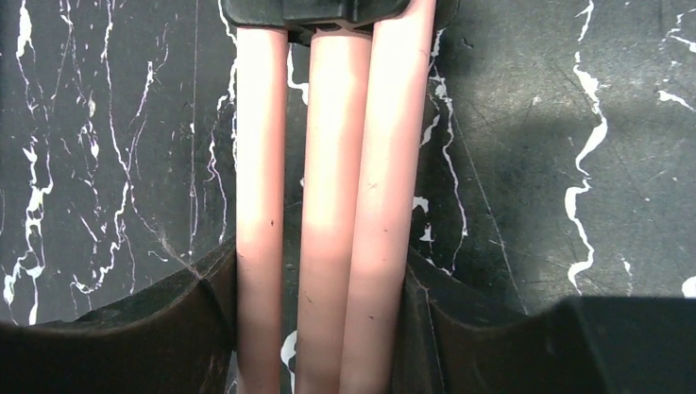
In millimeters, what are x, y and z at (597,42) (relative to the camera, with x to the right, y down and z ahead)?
(74, -46, 122)

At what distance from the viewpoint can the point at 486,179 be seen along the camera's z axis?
13.8 centimetres

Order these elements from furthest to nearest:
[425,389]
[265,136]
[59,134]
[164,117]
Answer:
1. [59,134]
2. [164,117]
3. [265,136]
4. [425,389]

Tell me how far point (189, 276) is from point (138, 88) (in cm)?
13.4

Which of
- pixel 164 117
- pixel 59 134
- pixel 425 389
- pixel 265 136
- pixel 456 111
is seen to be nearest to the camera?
pixel 425 389

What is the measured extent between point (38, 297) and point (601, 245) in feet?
0.98

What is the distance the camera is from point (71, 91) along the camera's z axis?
213 millimetres

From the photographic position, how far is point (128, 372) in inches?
2.40

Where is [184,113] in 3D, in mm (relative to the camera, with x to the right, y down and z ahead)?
(-75, -38, 185)

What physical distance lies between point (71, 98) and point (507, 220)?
22.4cm

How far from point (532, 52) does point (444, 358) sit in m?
0.10

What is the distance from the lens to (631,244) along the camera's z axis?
12.5cm

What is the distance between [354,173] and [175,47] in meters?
0.13

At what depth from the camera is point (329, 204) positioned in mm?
108

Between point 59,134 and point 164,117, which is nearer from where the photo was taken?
point 164,117

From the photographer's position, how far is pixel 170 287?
9.2cm

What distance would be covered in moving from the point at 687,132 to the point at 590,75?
3.0cm

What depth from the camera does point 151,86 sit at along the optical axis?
191 millimetres

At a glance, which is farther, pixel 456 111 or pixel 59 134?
pixel 59 134

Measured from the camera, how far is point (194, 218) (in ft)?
0.62

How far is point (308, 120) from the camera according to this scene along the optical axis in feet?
0.36

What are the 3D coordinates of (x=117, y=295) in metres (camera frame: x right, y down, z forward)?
(-0.125, 0.053, 0.217)

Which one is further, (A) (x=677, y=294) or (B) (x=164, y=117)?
(B) (x=164, y=117)
